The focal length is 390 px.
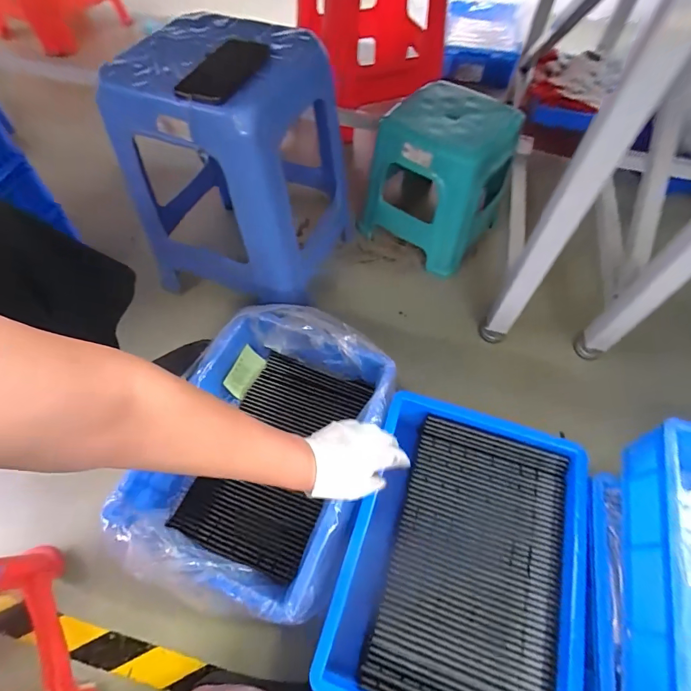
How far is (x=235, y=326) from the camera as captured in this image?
2.358 ft

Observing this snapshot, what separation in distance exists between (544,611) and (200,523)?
0.515 m

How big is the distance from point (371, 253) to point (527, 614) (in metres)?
0.735

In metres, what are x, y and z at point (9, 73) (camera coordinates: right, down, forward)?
(-1.060, -0.860, 1.239)

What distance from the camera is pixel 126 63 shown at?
1.930 feet

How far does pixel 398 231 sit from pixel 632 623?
75.5cm

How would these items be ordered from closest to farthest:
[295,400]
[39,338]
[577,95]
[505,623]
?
[39,338], [505,623], [295,400], [577,95]

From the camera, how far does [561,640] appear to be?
50.8 centimetres

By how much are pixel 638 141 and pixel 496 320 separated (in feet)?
1.422

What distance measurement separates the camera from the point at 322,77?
612 millimetres

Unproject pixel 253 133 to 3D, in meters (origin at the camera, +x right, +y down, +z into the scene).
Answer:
(-0.129, -0.296, 0.549)

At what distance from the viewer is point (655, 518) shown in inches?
19.31

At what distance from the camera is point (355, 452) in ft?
1.496

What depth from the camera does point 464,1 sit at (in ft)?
4.147

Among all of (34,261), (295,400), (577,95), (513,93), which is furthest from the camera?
(513,93)

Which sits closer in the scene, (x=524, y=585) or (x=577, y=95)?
(x=524, y=585)

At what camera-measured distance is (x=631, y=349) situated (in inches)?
29.70

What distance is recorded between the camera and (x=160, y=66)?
584mm

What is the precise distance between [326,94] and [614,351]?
27.98 inches

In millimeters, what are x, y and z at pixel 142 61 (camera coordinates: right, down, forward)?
(-305, -426, 588)

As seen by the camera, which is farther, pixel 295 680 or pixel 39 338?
pixel 295 680

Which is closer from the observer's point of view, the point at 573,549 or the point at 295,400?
the point at 573,549

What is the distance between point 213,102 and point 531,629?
0.818 m
